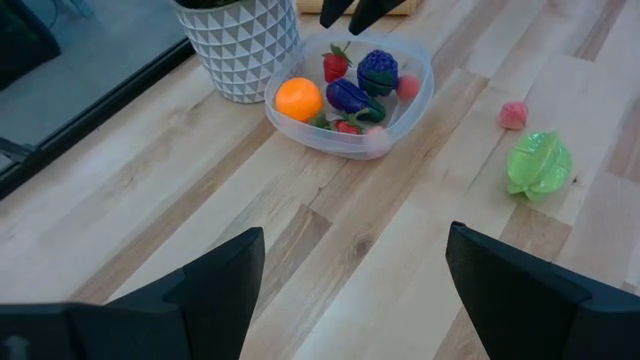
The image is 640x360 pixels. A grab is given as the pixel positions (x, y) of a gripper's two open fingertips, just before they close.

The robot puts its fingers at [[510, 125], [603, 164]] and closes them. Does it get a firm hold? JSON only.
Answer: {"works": false, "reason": "slips"}

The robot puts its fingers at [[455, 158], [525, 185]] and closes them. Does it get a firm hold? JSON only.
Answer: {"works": false, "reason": "finger_hits_object"}

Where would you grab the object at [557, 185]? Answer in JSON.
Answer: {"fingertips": [[495, 155], [573, 189]]}

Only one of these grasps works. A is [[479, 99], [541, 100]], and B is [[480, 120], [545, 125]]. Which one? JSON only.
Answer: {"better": "B", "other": "misses"}

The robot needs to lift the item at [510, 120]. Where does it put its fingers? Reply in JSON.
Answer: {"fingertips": [[489, 112], [535, 127]]}

